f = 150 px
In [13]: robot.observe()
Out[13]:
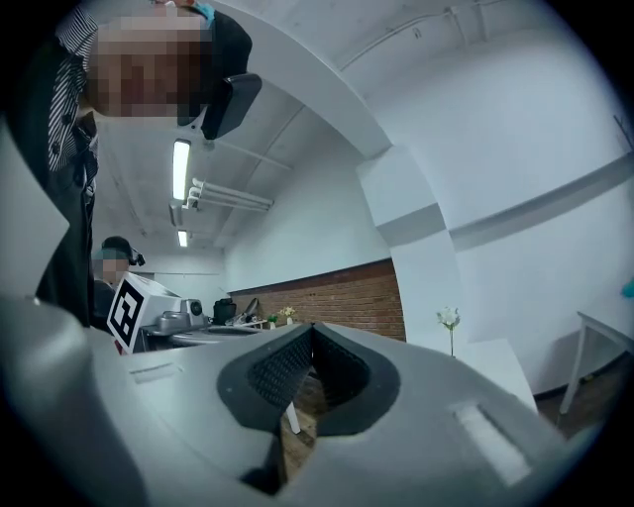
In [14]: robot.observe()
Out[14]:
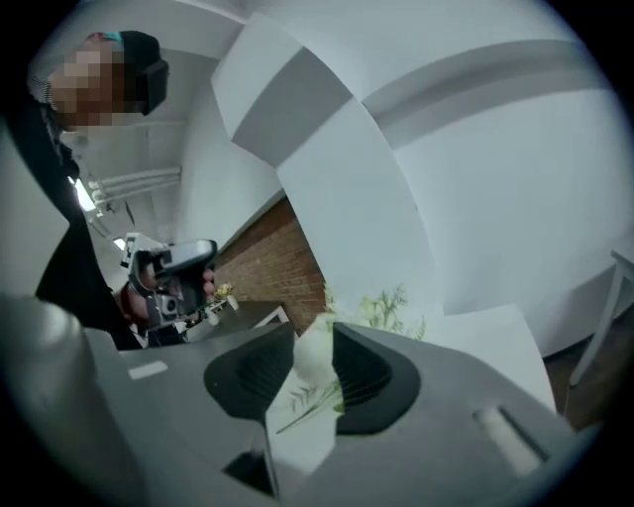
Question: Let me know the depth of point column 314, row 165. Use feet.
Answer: 1.5 ft

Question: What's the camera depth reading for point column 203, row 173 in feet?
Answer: 3.6 ft

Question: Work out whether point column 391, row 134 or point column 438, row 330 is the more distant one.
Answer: Point column 391, row 134

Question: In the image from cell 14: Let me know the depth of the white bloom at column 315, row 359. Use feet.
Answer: 1.4 ft

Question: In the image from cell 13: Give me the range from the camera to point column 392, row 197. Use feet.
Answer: 2.9 ft

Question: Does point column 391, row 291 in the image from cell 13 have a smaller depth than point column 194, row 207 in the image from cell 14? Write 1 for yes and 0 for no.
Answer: 1

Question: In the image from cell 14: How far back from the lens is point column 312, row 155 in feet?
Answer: 1.4 ft

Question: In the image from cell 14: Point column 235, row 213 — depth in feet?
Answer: 3.1 ft

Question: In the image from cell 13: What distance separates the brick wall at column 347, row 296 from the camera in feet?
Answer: 4.9 ft

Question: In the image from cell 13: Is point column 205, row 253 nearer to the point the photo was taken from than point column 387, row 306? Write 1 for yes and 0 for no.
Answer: 0

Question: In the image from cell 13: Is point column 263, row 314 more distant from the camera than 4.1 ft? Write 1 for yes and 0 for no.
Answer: 1

